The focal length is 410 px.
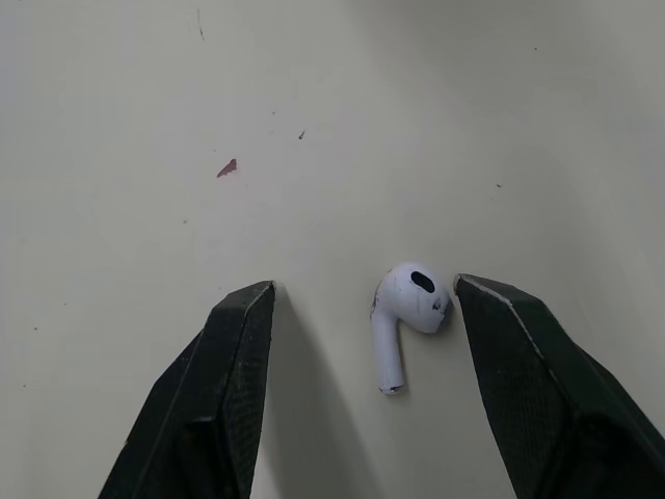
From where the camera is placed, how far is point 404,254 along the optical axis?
0.105 metres

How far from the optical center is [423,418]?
97mm

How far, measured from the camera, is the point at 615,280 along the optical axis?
0.102 meters

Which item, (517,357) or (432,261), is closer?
(517,357)

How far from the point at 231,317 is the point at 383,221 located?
0.164 feet

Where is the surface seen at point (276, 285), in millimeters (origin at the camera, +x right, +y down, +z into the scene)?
(-15, 9, 107)

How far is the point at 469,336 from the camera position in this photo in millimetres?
95

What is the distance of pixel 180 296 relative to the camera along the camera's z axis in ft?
0.355

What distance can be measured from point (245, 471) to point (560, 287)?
0.084 metres

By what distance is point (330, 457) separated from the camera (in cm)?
9.7

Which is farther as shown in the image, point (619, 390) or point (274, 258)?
point (274, 258)

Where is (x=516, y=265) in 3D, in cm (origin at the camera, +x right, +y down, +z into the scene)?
(4.6, 0.3, 10.3)

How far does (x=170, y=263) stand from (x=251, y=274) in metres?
0.023

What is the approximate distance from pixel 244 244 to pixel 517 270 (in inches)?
2.81

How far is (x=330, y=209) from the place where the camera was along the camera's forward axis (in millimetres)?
110

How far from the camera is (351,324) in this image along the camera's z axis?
0.338 feet

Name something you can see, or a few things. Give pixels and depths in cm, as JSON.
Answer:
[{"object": "single white earbud", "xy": [405, 315], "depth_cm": 9.7}]
